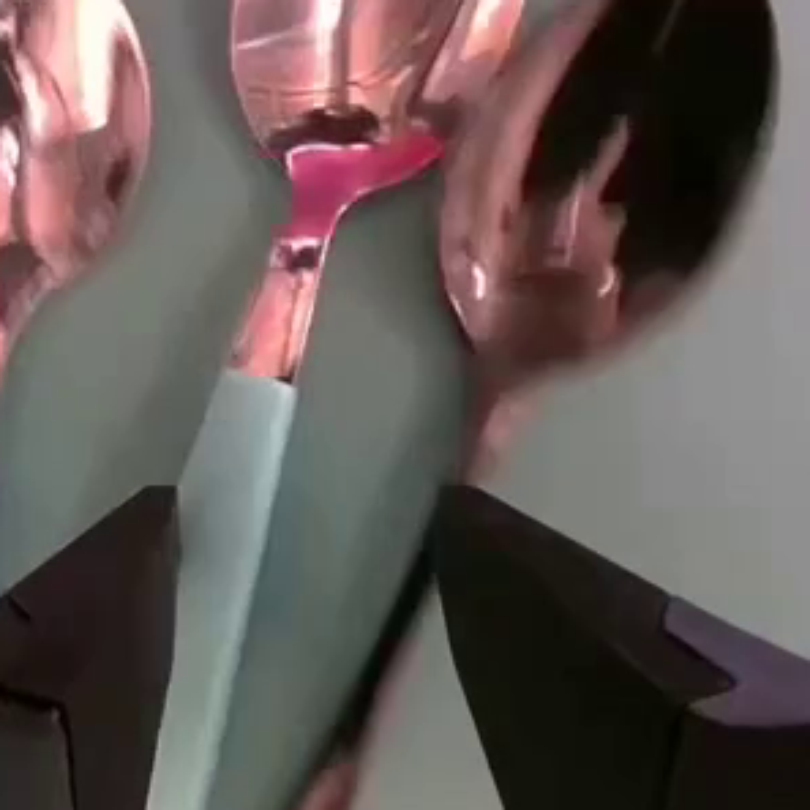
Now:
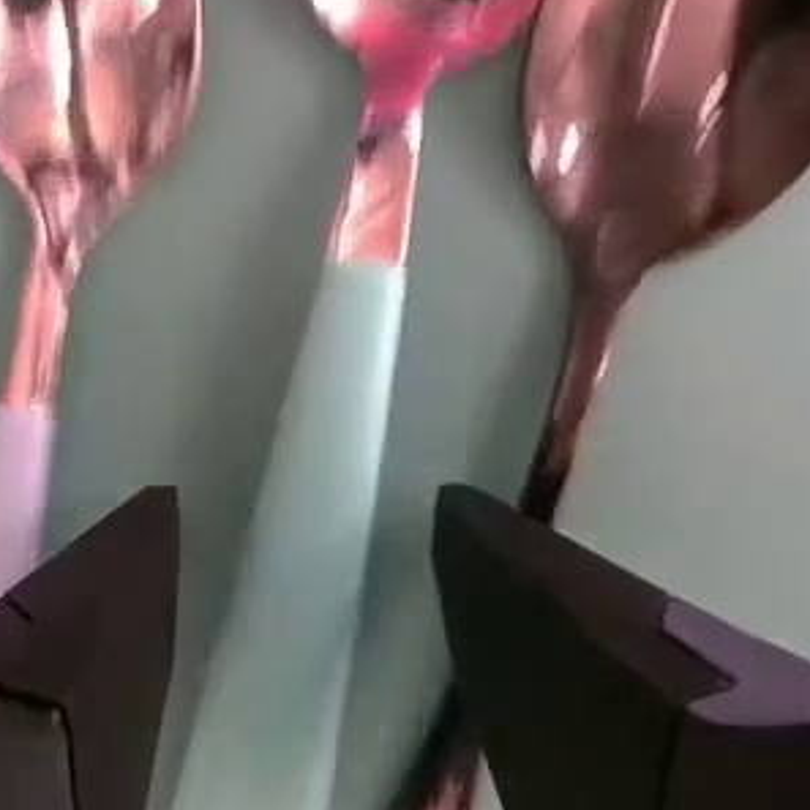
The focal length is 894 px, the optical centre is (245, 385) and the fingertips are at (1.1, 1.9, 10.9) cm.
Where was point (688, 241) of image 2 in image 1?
[579, 352]
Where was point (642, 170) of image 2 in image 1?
[529, 292]
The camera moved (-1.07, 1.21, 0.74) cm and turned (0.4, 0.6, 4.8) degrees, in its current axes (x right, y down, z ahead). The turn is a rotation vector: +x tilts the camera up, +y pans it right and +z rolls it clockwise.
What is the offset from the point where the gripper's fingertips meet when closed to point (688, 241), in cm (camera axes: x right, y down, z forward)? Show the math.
Same point in image 1: (579, 352)
Lens distortion: small
With the camera's turn undone = (579, 352) rotated by (-0.4, -0.6, -4.8) degrees = (565, 331)
Shift in x = 565 − 688 = -123 px
Pixels from centre = 565 − 245 = 320 px
Depth = (focal length × move right − pixels from centre × move ahead) / shift = (894 × (-1.07) − 320 × 0.74) / (-123) = (-956.58 − 236.8) / (-123) = -1193.38 / (-123) = 9.7 cm
Right of the camera = (x − centre x) × depth / focal length = (688 − 245) × 9.7 / 894 = 4.8 cm
Down from the camera = (y − centre y) × depth / focal length = (241 − 385) × 9.7 / 894 = -1.6 cm
From the fingertips = (right, down, depth) − fingertips = (4.8, -1.6, 9.7) − (1.1, 1.9, 10.9) = (3.7, -3.5, -1.2) cm
Is that point where the fingertips would close? no
